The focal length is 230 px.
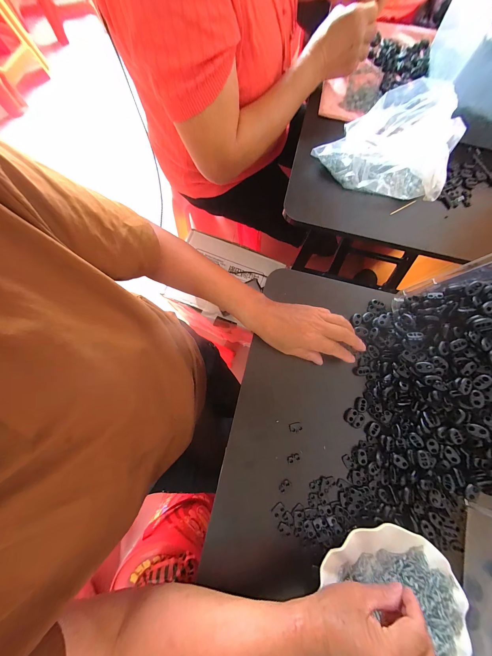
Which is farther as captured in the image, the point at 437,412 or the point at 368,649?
the point at 437,412

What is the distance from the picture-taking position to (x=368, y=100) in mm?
452

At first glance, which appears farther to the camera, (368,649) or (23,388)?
(368,649)

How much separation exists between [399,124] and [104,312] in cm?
56.2

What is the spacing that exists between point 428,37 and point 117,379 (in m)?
0.897

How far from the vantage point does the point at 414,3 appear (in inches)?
20.35

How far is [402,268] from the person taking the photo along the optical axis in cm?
57.0

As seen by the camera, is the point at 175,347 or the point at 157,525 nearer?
the point at 175,347

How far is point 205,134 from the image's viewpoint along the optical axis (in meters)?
0.397

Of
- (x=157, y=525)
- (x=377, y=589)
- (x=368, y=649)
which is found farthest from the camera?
(x=157, y=525)

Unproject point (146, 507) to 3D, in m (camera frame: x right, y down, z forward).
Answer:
(-0.454, 0.818, 1.043)

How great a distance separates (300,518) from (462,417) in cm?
25.2

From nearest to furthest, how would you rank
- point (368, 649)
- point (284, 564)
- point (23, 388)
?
point (23, 388) → point (368, 649) → point (284, 564)

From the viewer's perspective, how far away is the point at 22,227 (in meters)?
0.152

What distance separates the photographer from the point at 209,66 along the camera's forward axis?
0.327m

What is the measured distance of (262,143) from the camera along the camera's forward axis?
17.63 inches

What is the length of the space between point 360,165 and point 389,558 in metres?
0.589

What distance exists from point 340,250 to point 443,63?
1.370 feet

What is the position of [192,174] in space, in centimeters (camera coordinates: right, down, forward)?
(-13.5, -38.7, 57.6)

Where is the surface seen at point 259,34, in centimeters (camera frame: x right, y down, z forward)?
(2.1, -47.6, 37.0)

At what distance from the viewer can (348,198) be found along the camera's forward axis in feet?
1.403

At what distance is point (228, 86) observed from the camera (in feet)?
1.142

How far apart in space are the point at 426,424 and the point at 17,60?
277.2cm
